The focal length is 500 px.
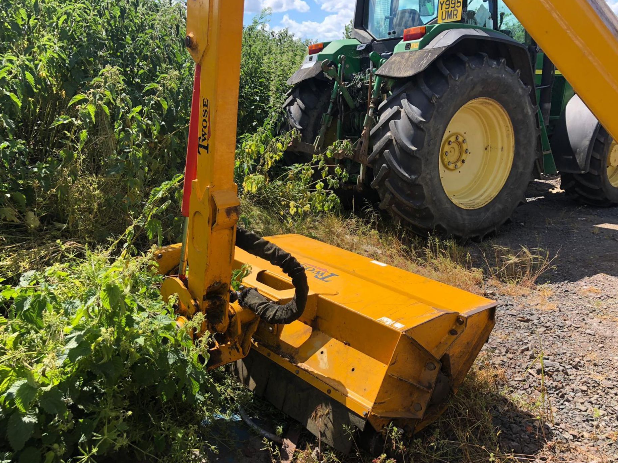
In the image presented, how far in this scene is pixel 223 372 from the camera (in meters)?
2.33

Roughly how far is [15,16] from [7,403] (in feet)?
9.55

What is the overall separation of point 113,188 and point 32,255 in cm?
67

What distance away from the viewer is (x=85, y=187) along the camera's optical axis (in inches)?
125

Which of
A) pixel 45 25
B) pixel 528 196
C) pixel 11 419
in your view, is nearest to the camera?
pixel 11 419

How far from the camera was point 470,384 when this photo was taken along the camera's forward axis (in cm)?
220

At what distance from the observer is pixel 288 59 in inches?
268

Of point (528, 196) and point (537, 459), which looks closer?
point (537, 459)

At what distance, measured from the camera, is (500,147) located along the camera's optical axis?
4127mm

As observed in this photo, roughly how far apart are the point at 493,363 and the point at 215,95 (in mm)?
1833

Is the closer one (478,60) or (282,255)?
(282,255)

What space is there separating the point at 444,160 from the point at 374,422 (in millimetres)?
2645

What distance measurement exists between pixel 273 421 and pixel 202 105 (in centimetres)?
132

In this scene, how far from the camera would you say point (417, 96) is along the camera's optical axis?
3.47 meters

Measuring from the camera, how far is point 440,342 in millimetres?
1910

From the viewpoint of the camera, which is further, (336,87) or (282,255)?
(336,87)

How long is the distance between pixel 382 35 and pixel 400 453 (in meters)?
3.77

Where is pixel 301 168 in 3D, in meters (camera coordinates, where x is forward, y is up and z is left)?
(4.11, 0.52, 0.06)

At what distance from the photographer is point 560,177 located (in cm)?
588

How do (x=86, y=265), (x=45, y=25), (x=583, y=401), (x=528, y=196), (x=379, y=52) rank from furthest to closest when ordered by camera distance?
1. (x=528, y=196)
2. (x=379, y=52)
3. (x=45, y=25)
4. (x=583, y=401)
5. (x=86, y=265)

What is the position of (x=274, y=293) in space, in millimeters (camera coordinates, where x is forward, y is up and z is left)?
(2179, -274, 150)

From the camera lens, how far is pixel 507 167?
4.13m

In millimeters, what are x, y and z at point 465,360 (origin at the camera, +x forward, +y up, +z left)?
(2096, -545, -664)
